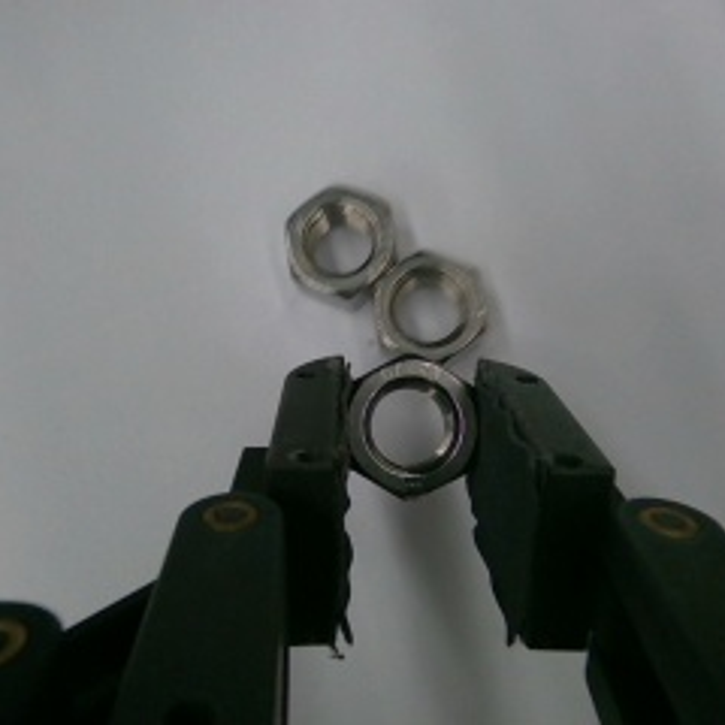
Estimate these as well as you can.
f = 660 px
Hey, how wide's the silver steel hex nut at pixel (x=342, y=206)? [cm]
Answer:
2.1 cm.
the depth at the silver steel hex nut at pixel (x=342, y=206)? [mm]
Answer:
134 mm.
